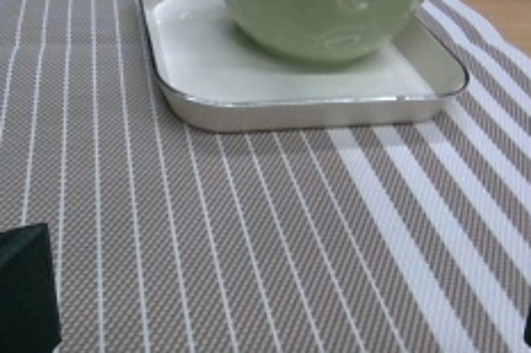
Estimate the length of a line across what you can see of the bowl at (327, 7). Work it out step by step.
True span ≈ 8.8 cm
Edge pixels: (231, 10), (413, 10)
Span in pixels = 413 - 231 = 182 px
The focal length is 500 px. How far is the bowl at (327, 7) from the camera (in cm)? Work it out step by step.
Distance from the camera = focal length * true span / span in pixels = 500 * 8.8 / 182 = 24.2 cm
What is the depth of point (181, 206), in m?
0.186
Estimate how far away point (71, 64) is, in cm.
24.5
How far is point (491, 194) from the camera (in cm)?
20.7
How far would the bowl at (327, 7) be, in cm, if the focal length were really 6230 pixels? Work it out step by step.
Distance from the camera = focal length * true span / span in pixels = 6230 * 8.8 / 182 = 301.2 cm
